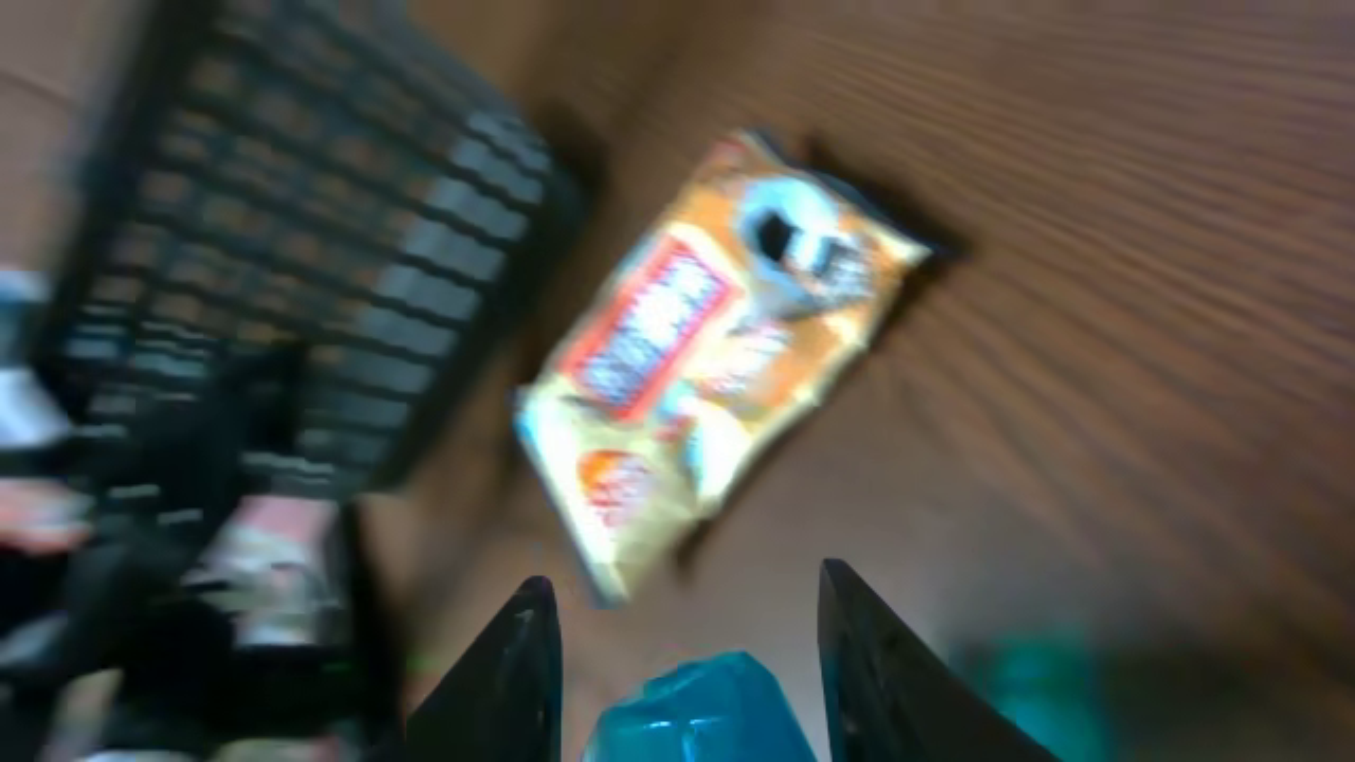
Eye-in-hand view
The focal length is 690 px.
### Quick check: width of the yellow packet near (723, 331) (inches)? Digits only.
4.2

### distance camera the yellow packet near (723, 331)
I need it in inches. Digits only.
11.8

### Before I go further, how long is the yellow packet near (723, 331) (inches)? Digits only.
7.6

